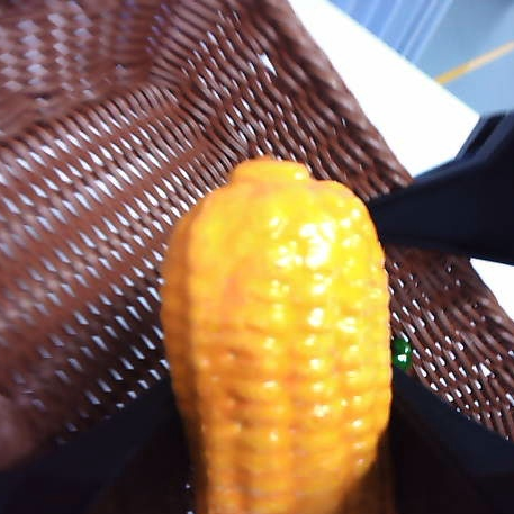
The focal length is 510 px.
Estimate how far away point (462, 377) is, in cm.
25.4
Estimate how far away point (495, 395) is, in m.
0.250
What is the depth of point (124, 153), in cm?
24.1
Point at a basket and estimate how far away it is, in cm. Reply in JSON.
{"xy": [81, 120], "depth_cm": 23.7}
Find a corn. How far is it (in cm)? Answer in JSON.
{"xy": [276, 315], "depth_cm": 8.8}
